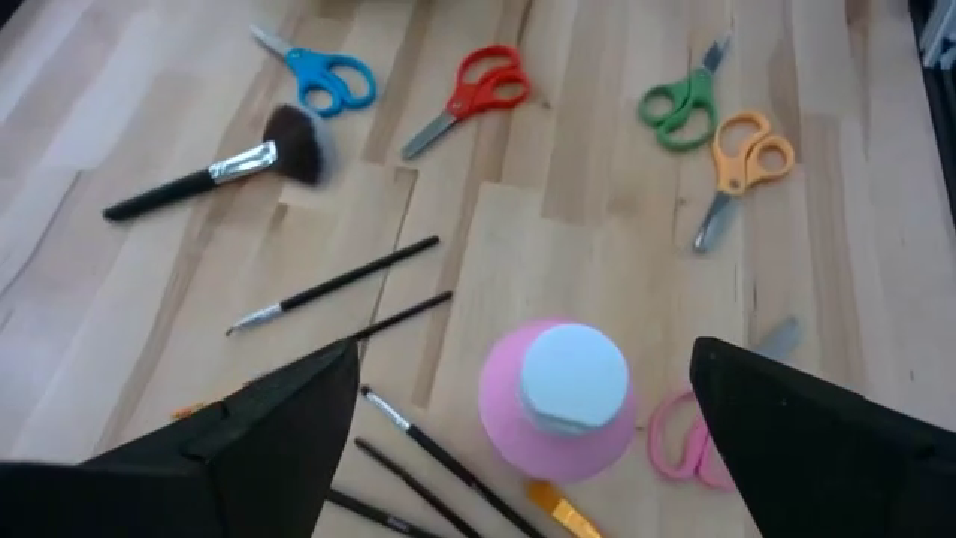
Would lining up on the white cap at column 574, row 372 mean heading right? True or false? true
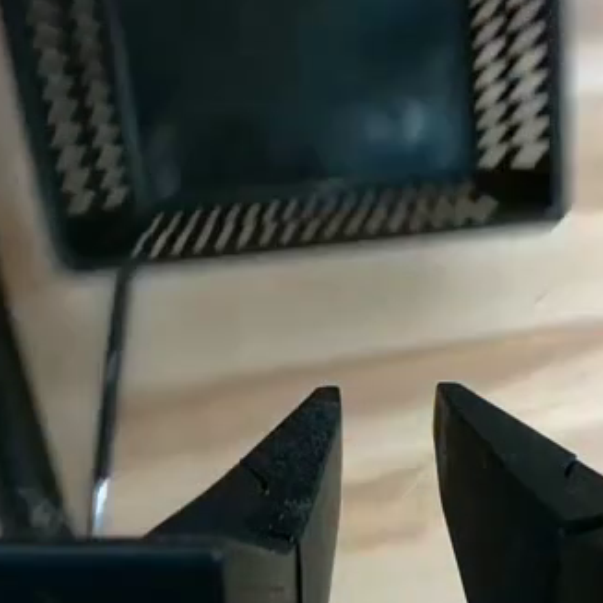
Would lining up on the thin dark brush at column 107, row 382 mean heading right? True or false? false
